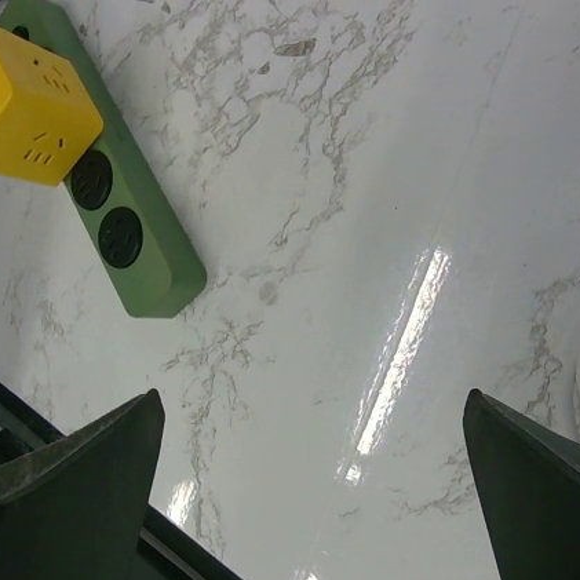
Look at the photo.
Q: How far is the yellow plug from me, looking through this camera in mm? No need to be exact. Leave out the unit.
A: 285
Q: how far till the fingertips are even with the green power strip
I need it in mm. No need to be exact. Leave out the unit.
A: 163
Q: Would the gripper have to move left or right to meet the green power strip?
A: left
